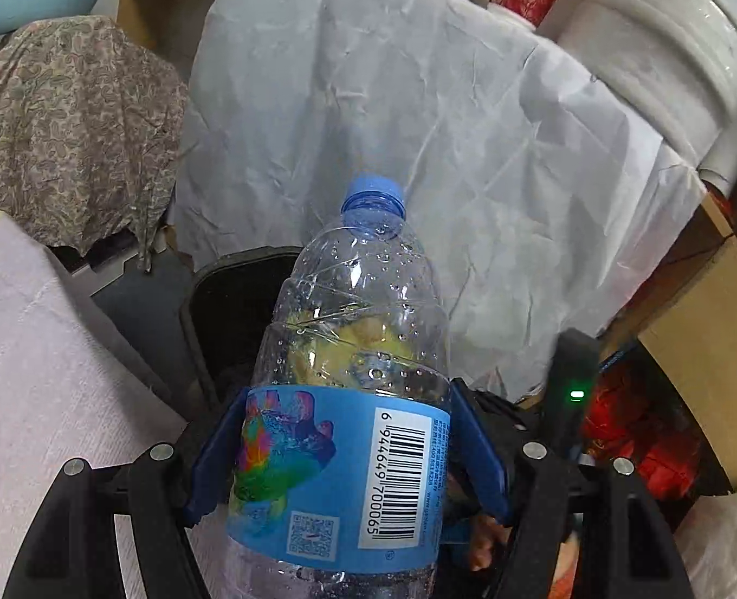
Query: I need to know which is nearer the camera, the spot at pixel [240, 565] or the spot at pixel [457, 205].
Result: the spot at pixel [240, 565]
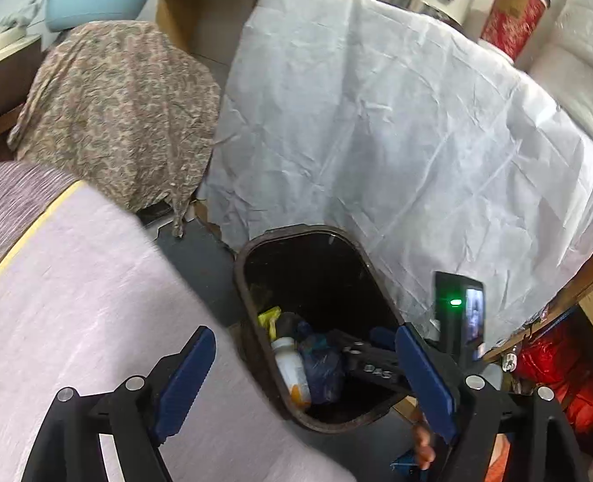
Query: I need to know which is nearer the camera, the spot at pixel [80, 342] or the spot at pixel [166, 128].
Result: the spot at pixel [80, 342]
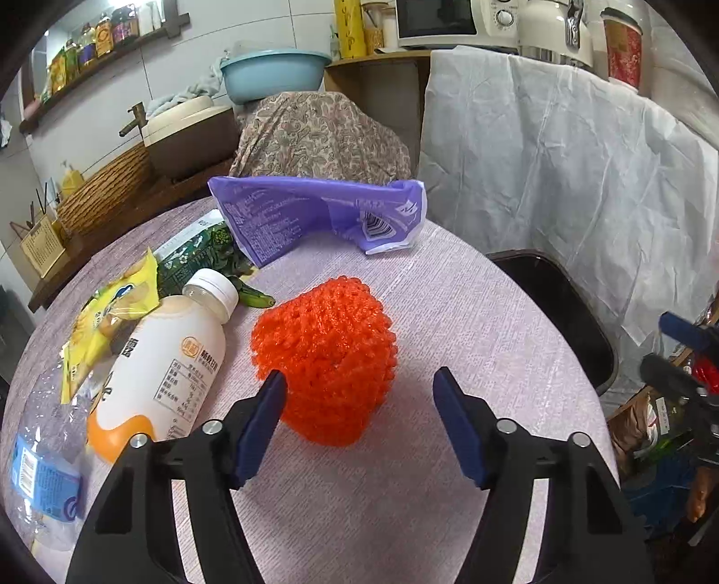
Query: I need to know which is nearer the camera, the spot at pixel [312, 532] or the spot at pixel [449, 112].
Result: the spot at pixel [312, 532]
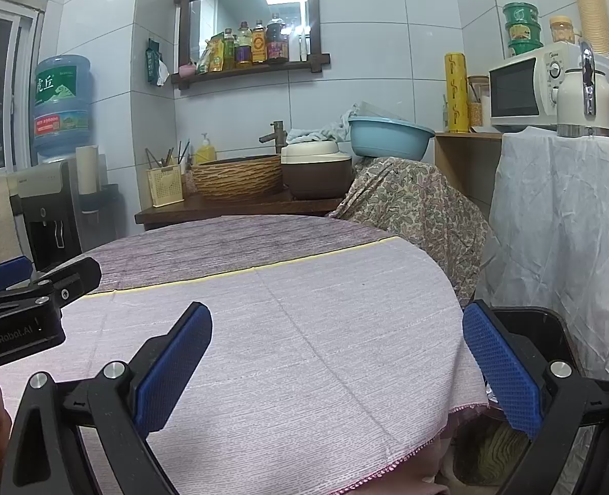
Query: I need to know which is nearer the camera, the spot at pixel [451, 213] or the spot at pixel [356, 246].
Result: the spot at pixel [356, 246]
